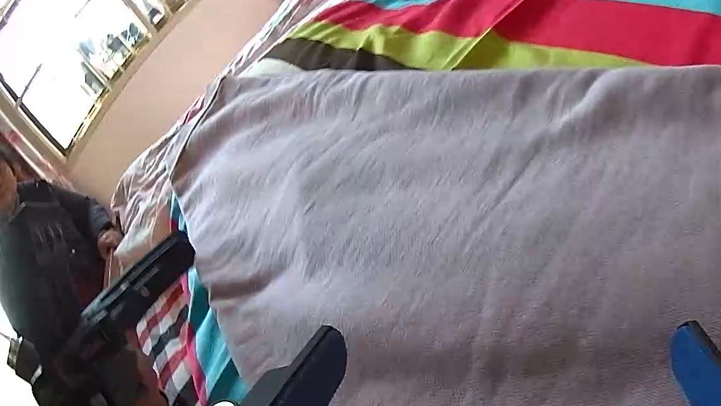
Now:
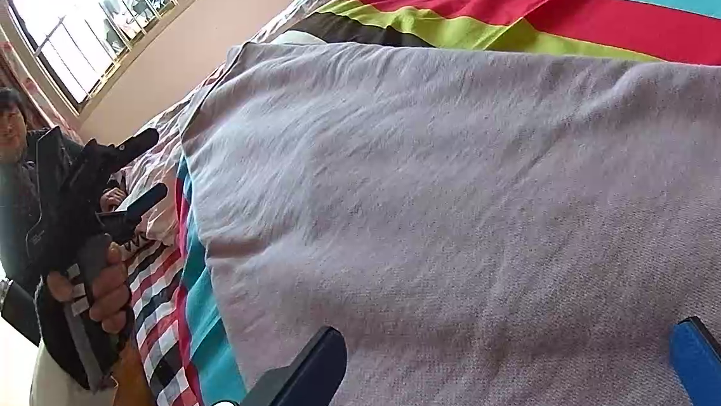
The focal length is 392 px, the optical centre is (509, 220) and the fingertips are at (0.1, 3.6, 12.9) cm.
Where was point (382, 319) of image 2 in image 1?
[383, 350]
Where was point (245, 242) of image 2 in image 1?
[245, 282]
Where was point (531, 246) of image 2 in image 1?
[515, 268]
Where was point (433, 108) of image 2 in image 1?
[410, 134]
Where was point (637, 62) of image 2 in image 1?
[606, 69]
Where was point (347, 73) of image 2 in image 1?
[324, 102]
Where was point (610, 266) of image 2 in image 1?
[592, 280]
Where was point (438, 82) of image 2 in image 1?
[413, 106]
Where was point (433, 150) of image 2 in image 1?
[415, 177]
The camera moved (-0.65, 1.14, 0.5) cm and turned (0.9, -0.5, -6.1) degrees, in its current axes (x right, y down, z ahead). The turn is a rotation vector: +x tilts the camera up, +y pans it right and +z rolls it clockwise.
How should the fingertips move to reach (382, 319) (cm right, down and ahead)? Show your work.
Match in image 1: (383, 350)
Lens distortion: too large to triangulate
Depth ≈ 15.3 cm
Right of the camera ≈ -5.3 cm
Down from the camera ≈ 4.1 cm
From the fingertips = (right, down, depth) − fingertips = (-5.3, 4.1, 15.3) − (0.1, 3.6, 12.9) = (-5.4, 0.5, 2.4) cm
Between the fingers? no
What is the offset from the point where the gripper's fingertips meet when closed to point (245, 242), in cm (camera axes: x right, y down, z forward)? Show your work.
Match in image 1: (245, 282)
Lens distortion: too large to triangulate
Depth ≈ 20.0 cm
Right of the camera ≈ -16.2 cm
Down from the camera ≈ 1.3 cm
From the fingertips = (right, down, depth) − fingertips = (-16.2, 1.3, 20.0) − (0.1, 3.6, 12.9) = (-16.3, -2.3, 7.1) cm
Between the fingers? no
